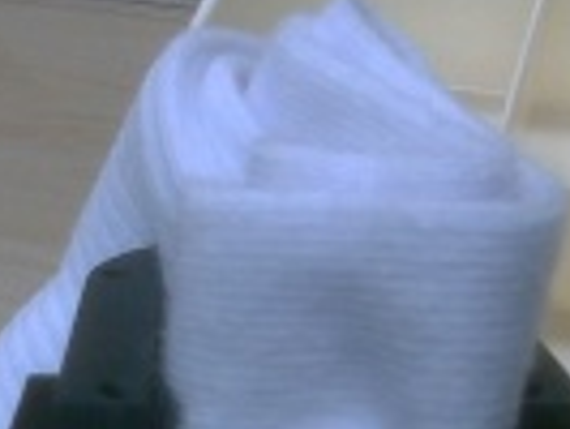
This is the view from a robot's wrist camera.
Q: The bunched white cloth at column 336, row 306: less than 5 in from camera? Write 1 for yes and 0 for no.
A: 1
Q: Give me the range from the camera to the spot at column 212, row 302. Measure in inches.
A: ~3.1 in
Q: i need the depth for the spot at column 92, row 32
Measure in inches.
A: ~11.7 in
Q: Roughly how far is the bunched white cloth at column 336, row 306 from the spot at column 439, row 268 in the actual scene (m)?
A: ~0.009 m
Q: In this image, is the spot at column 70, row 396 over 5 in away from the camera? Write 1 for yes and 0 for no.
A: 0
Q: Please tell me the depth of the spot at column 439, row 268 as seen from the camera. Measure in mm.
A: ~75 mm
